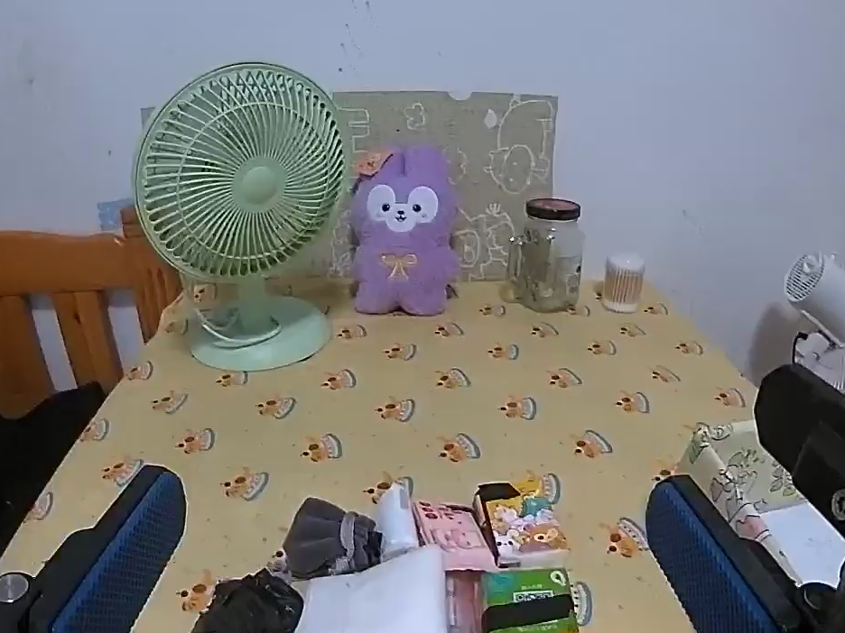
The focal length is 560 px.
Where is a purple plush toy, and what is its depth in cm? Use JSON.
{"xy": [404, 208], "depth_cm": 70.3}
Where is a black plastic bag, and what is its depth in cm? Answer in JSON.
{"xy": [254, 611], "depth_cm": 28.0}
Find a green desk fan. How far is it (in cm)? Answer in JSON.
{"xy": [244, 155], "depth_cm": 47.5}
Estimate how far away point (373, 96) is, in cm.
72.1
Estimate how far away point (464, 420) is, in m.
0.510
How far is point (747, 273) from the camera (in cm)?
85.3
